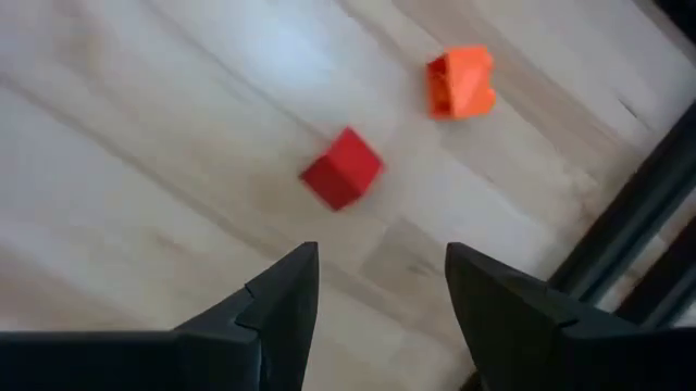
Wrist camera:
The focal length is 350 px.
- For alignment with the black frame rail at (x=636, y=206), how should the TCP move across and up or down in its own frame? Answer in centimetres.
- Right: 16.6 cm, then down: 2.7 cm.
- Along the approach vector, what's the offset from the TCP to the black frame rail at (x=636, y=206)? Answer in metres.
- ~0.107 m.
